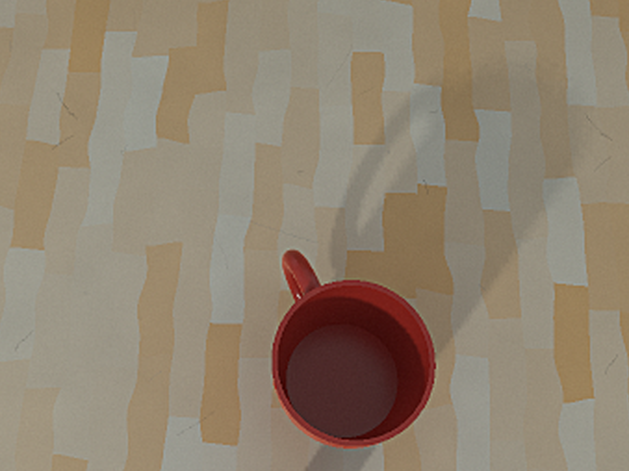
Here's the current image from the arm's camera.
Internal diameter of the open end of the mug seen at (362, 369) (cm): 7.0
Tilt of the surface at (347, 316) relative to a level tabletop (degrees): 81
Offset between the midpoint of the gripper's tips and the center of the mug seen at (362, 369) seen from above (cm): 7.3
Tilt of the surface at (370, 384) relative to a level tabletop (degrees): 0
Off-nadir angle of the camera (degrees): 17
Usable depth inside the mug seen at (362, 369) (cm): 7.0
